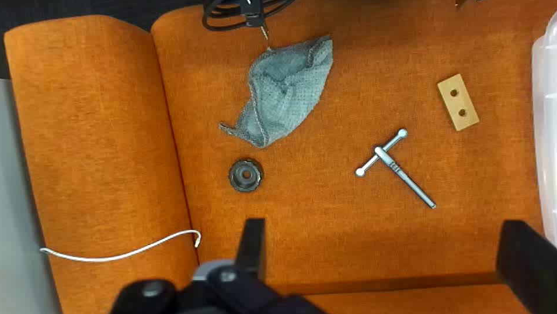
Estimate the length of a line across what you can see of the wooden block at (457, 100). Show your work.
Physical span ≈ 8.7 cm
Endpoints: (448, 79), (468, 126)
Span in pixels = √((468 - 448)² + (126 - 79)²) = 51 px
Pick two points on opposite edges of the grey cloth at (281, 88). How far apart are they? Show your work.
Physical span ≈ 20.5 cm
Endpoints: (252, 143), (308, 40)
Span in pixels = √((308 - 252)² + (143 - 40)²) = 117 px
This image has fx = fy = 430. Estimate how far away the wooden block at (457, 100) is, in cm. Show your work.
Distance from the camera = focal length × physical span / span in pixels = 430 × 8.7 / 51 = 73.4 cm
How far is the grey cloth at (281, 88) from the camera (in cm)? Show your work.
Distance from the camera = focal length × physical span / span in pixels = 430 × 20.5 / 117 = 75.3 cm
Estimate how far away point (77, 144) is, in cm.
67.8
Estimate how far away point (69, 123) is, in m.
0.671
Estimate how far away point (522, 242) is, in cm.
14.4
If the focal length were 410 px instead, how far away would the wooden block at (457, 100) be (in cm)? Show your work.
Distance from the camera = focal length × physical span / span in pixels = 410 × 8.7 / 51 = 69.9 cm
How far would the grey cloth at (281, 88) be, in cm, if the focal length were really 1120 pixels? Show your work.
Distance from the camera = focal length × physical span / span in pixels = 1120 × 20.5 / 117 = 196.2 cm
